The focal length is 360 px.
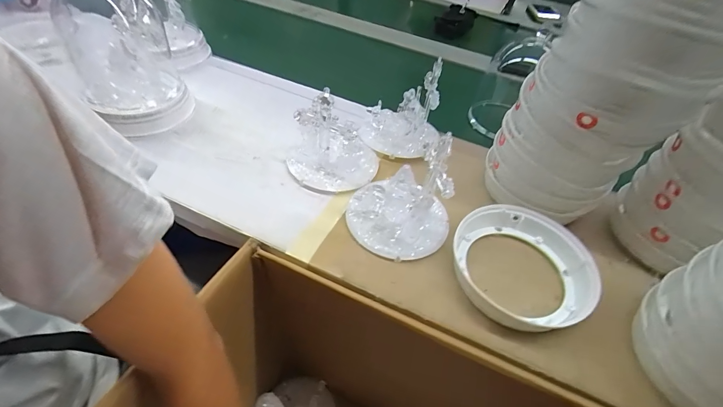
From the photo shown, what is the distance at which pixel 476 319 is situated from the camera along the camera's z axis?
1.254ft

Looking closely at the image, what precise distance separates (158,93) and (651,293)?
69.4 centimetres

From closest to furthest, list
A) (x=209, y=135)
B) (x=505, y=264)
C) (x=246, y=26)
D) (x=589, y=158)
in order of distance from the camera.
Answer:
(x=589, y=158) → (x=505, y=264) → (x=209, y=135) → (x=246, y=26)

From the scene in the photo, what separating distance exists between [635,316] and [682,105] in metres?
0.226

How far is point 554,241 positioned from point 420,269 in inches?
6.79

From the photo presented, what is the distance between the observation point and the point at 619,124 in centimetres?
35.2

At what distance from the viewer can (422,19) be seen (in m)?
1.051

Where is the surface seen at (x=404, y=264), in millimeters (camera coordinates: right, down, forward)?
(51, 72, 422)

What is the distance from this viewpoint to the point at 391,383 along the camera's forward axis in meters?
0.633

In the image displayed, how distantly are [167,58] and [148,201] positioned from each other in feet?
1.610

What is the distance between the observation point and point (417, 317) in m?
0.375

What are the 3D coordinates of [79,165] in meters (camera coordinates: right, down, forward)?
(-0.146, -0.020, 0.185)

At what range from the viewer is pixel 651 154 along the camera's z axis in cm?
46.6

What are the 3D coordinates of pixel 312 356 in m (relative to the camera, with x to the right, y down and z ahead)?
(-0.091, 0.284, 0.664)

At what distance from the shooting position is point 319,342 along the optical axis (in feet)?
2.158

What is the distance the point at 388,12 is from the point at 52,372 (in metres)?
1.179

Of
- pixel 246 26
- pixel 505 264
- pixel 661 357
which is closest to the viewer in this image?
pixel 661 357

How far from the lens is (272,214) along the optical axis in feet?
1.494

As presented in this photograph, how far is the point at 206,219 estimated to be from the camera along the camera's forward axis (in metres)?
0.445

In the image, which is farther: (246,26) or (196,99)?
(246,26)

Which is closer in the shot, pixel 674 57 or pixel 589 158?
pixel 674 57

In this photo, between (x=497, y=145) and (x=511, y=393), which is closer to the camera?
(x=497, y=145)

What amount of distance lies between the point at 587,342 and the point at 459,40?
76.3cm
